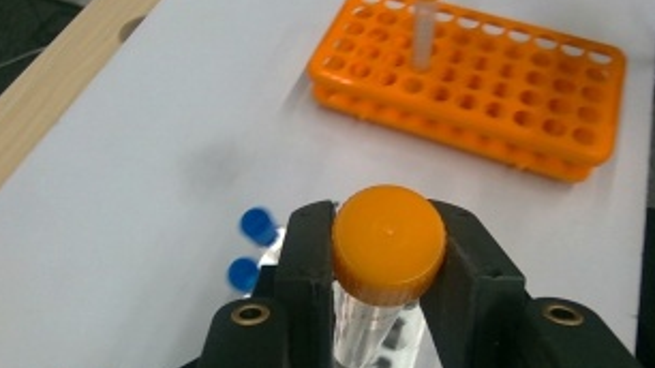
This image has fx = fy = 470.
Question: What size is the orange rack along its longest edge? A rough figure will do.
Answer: 241 mm

